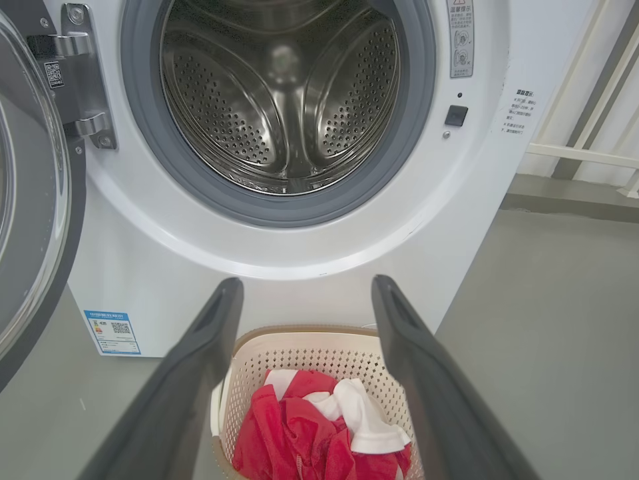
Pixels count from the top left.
depth from camera for point (558, 404)
[A] 60.7 centimeters
[B] 39.4 centimeters
Answer:
[A]
how far is point (527, 187) from point (161, 333) in real life
[A] 138.6 centimeters
[B] 573.7 centimeters
[C] 357.4 centimeters
[D] 222.6 centimeters
Answer:
[A]
Please report the distance between the lens and point (522, 35).
[A] 22.0 centimeters
[B] 31.6 centimeters
Answer:
[B]
Estimate the camera's range to point (72, 314).
[A] 95.5 centimeters
[B] 63.8 centimeters
Answer:
[B]
Along the viewing direction, how far away is point (527, 187)?
[A] 187.7 centimeters
[B] 383.3 centimeters
[C] 268.2 centimeters
[D] 131.4 centimeters
Answer:
[D]
Which is closer to the camera if you compare point (161, 333) and point (458, 319)?
[A] point (161, 333)
[B] point (458, 319)
Answer:
[A]
Point (273, 368) is less than 91 centimeters from camera, true?
[A] Yes
[B] No
Answer:
[A]
